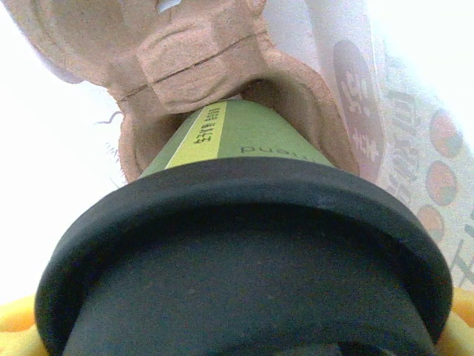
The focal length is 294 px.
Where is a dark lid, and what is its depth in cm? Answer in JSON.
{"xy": [244, 245], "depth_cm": 5.4}
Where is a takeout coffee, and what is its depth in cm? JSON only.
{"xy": [248, 141], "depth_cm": 8.4}
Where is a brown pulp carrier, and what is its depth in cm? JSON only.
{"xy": [186, 51], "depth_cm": 13.7}
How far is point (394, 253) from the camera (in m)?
0.069
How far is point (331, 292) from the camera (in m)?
0.049
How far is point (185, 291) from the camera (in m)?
0.048
